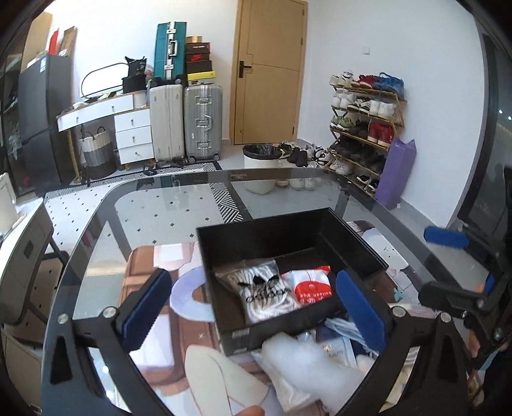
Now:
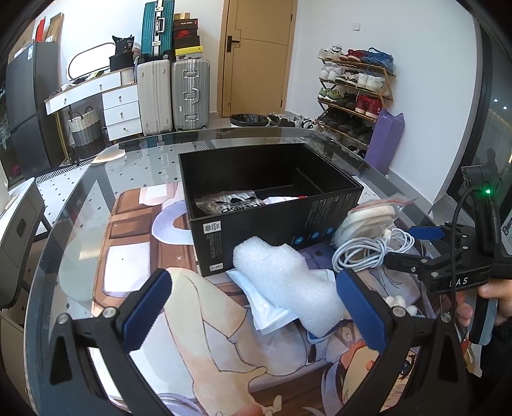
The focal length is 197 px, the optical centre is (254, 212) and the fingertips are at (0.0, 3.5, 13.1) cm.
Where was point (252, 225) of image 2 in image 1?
[279, 327]
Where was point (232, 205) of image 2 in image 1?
[255, 289]
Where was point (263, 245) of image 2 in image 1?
[289, 340]
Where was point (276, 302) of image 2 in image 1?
[300, 387]
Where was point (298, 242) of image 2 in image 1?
[319, 322]
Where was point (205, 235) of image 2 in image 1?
[233, 337]
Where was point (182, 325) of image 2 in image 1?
[208, 401]
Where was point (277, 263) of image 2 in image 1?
[302, 356]
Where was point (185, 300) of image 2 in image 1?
[210, 378]
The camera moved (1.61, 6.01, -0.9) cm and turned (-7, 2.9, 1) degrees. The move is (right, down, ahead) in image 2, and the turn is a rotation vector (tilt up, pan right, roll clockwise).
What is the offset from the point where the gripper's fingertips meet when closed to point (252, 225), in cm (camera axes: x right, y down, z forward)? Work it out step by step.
Match in image 1: (279, 327)
Lens distortion: too large to triangulate
Depth by eye ≈ 15.4 cm
Right of the camera = (x - centre x) · depth / focal length = (252 - 254) · 15.4 / 197 = -0.2 cm
Down from the camera = (y - centre y) · depth / focal length = (225 - 212) · 15.4 / 197 = 1.0 cm
Offset = (right, down, depth) - fingertips = (-0.2, 1.0, 15.4) - (0.0, 3.5, 13.1) = (-0.2, -2.5, 2.3) cm
Between the fingers? no
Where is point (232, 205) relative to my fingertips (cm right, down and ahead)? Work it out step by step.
Match in image 1: (255, 289)
Lens distortion: small
Corrected for the turn = (255, 289) rotated by (7, -2.9, -1) degrees = (246, 262)
Parallax in y = 262 - 205 = 57 px
Pixels from centre = 262 - 212 = 50 px
Depth = (focal length · move down - pixels from centre · move ahead) / parallax = (197 · 6.01 - 50 · (-0.9)) / 57 = (1183.97 - (-45)) / 57 = 1228.97 / 57 = 21.6 cm
Right of the camera = (x - centre x) · depth / focal length = (232 - 254) · 21.6 / 197 = -2.4 cm
Down from the camera = (y - centre y) · depth / focal length = (205 - 212) · 21.6 / 197 = -0.8 cm
Offset = (right, down, depth) - fingertips = (-2.4, -0.8, 21.6) - (0.0, 3.5, 13.1) = (-2.4, -4.3, 8.5) cm
Between the fingers? no
